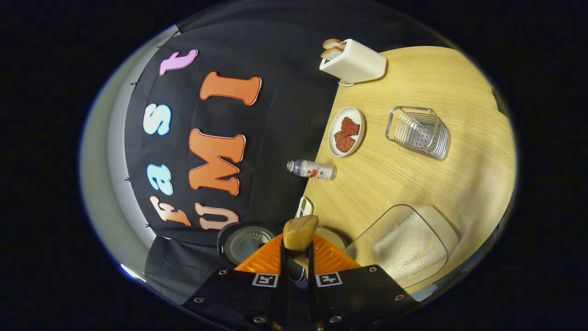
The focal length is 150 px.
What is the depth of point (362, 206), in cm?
38.6
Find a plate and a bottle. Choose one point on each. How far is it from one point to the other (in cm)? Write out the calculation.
Plate: at (347, 131), depth ≈ 50.6 cm
Bottle: at (312, 170), depth ≈ 51.9 cm
Offset across the image ≈ 20.8 cm
Depth offset = 51.9 - 50.6 = 1.3 cm
Straight-line distance = √(offset across the image² + depth offset²) = √(20.8² + 1.3²) = 20.8 cm
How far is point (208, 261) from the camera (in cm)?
75.4
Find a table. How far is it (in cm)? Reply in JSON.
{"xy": [404, 184], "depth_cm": 26.1}
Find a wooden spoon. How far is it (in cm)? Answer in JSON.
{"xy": [299, 232], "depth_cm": 10.8}
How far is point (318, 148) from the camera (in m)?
0.776
